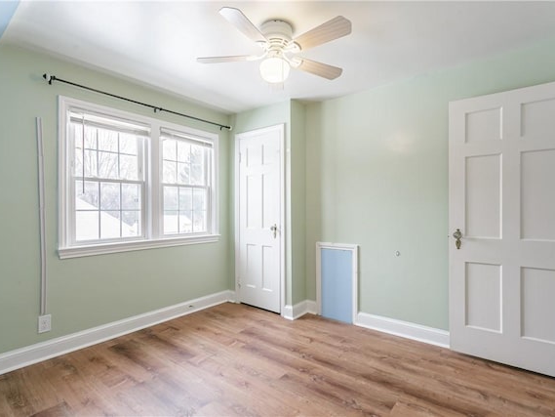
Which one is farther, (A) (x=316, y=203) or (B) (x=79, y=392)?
(A) (x=316, y=203)

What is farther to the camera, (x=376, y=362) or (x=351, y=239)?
(x=351, y=239)

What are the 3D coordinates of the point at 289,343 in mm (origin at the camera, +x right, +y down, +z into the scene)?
(108, 1262, 2796)

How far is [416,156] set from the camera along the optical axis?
2925mm

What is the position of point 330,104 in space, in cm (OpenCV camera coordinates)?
(61, -122, 349)

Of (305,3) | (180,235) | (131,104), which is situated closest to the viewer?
(305,3)

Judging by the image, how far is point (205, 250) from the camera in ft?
12.3

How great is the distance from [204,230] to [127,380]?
197 cm

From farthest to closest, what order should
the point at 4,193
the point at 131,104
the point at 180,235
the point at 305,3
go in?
the point at 180,235, the point at 131,104, the point at 4,193, the point at 305,3

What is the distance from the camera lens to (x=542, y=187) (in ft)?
7.57

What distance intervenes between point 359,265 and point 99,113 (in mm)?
3009

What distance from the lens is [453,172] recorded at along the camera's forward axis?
2634mm

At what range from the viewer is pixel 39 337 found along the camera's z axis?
2.37 meters

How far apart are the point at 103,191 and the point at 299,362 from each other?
237cm

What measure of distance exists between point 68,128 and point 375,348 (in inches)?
132

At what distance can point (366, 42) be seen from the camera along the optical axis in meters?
2.29

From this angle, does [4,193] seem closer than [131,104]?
Yes

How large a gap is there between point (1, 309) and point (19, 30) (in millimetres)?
2040

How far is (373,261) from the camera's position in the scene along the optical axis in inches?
126

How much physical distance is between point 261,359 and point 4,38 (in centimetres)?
316

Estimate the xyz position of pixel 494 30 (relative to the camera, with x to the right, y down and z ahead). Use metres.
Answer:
(1.54, -1.26, 2.16)

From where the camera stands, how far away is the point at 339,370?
7.65 ft

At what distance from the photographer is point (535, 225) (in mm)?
2331
